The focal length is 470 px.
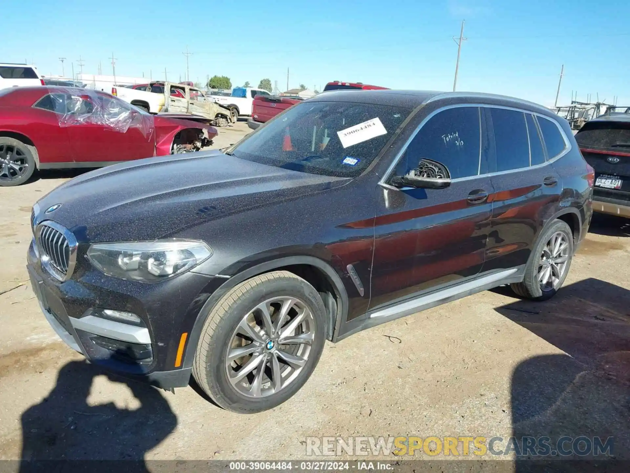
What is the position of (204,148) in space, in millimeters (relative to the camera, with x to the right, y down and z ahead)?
(-3239, -2557, 13680)

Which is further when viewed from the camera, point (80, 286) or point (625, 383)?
point (625, 383)

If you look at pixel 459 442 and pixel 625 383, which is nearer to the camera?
pixel 459 442

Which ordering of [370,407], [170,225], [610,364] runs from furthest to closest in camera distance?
1. [610,364]
2. [370,407]
3. [170,225]

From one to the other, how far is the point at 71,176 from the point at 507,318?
336 inches

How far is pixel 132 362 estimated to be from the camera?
2.39 meters

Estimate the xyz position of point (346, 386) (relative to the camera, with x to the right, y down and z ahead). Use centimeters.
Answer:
(21, 98, 305)

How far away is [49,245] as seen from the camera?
2.64 m

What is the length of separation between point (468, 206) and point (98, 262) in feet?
8.19

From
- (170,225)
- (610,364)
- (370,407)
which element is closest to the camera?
(170,225)

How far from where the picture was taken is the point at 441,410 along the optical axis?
2.88 meters

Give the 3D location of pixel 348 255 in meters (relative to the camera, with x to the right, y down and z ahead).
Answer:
(0.20, 0.11, 2.81)

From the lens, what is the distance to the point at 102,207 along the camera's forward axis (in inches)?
105

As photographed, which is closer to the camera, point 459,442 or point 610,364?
point 459,442

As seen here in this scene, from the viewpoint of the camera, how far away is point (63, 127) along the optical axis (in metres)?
7.88

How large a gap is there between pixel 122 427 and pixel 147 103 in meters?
20.6

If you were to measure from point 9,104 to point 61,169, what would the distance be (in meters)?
1.74

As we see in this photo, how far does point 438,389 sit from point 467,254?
1055mm

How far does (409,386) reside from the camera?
310cm

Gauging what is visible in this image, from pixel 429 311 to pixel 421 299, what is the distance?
0.90m

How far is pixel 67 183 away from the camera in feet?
11.0

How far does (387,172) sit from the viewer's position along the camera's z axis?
3035mm

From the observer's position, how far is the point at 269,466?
2383mm
